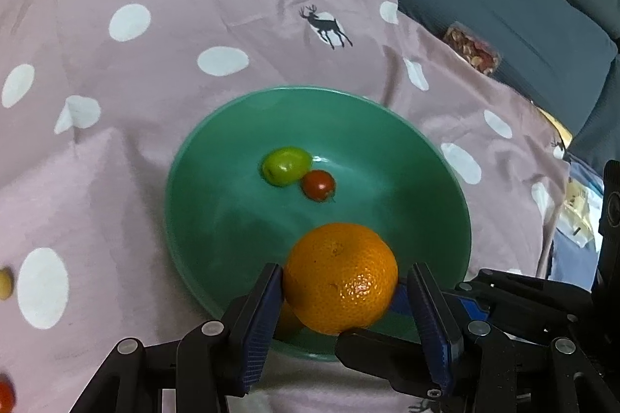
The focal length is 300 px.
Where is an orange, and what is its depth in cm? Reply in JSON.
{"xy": [341, 278], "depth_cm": 10.2}
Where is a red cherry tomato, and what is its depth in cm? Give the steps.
Position in the image: (318, 185)
Edge pixels: (309, 172), (327, 199)
Size in the image = √((327 - 309)² + (199 - 172)²) = 32 px
Real size ≈ 2.8 cm
Distance from the camera = focal length · real size / size in the image = 300 · 2.8 / 32 = 26.2 cm
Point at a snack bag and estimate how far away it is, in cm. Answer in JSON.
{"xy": [472, 50], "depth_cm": 51.9}
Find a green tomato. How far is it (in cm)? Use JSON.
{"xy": [285, 164], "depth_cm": 25.4}
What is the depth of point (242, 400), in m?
0.142
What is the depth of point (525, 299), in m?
0.126
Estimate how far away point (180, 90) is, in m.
0.297
